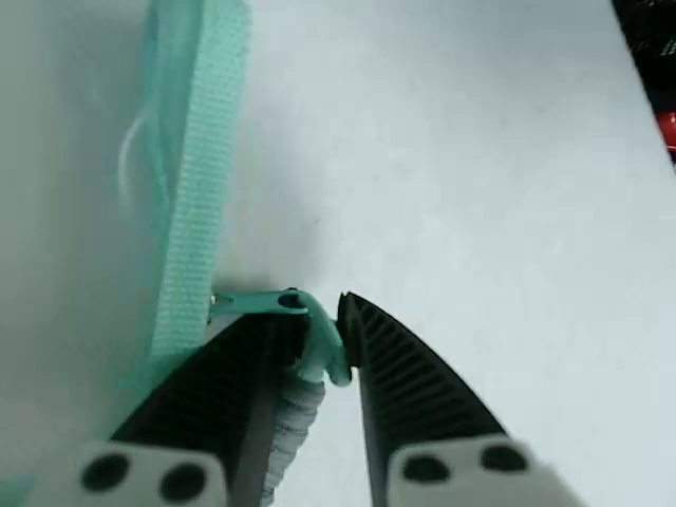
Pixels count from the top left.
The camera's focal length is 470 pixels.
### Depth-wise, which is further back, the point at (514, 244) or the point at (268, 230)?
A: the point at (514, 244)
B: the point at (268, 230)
A

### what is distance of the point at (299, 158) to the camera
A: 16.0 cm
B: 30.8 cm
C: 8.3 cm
A

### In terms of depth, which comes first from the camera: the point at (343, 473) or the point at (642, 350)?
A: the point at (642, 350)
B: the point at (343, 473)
B

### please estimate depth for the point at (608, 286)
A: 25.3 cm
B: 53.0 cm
A

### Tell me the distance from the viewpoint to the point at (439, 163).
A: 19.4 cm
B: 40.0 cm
A

